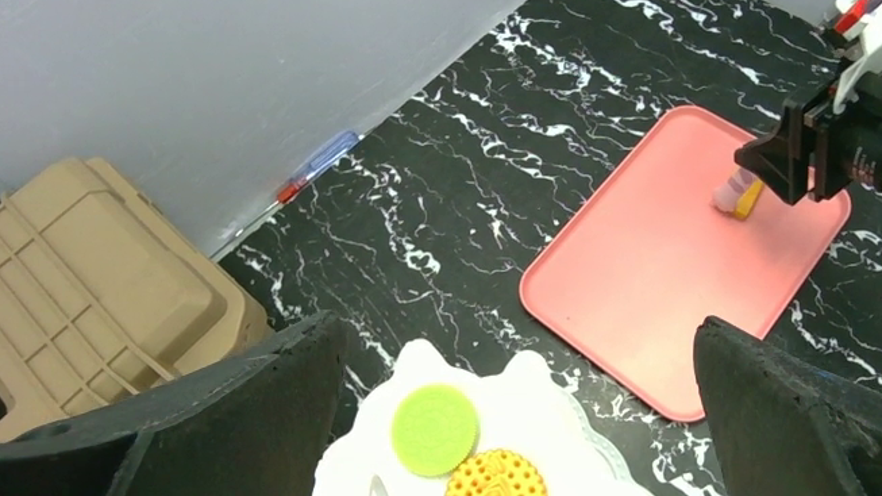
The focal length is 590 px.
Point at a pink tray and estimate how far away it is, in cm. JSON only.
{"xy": [650, 264], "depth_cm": 59.3}
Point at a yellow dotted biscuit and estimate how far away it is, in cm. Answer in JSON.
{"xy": [496, 489], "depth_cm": 27.1}
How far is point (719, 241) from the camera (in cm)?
59.6
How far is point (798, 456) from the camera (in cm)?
9.3
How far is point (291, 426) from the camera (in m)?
0.12
